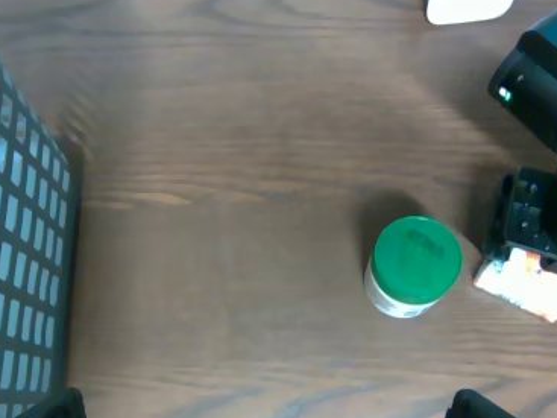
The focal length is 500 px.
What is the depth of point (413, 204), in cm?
47.4
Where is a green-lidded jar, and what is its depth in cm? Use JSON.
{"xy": [415, 266], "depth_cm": 37.2}
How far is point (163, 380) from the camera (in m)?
0.445
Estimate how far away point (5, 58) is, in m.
0.576
